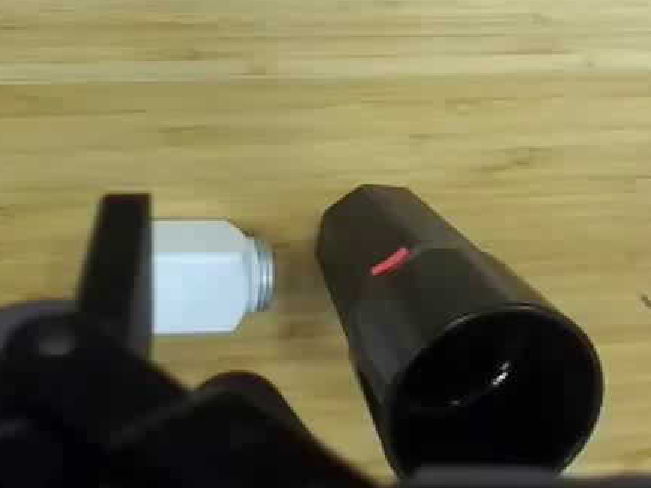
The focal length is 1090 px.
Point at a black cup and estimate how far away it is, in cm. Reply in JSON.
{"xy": [475, 363], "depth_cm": 40.4}
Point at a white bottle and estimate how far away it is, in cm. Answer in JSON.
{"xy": [211, 258], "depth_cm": 43.8}
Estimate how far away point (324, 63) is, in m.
0.46
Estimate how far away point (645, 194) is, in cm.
52.0
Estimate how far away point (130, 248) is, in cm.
13.8
